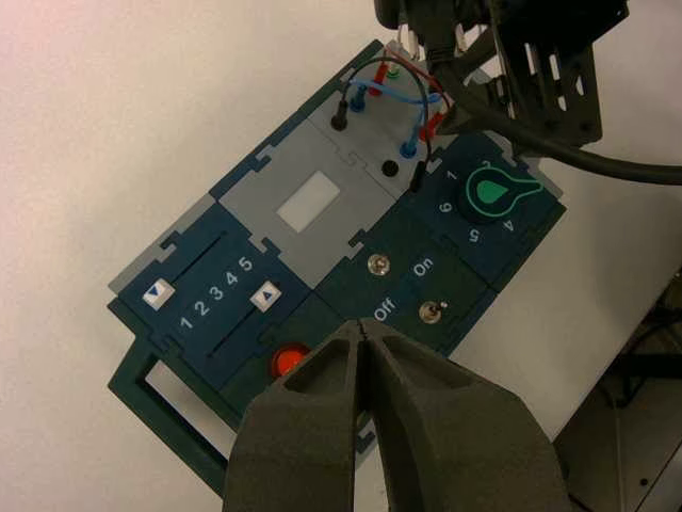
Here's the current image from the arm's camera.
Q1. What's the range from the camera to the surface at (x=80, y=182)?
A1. It's 0.42 metres away.

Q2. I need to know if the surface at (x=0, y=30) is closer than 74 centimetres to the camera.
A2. yes

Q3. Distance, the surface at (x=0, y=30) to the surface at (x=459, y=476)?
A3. Estimated: 0.56 metres.

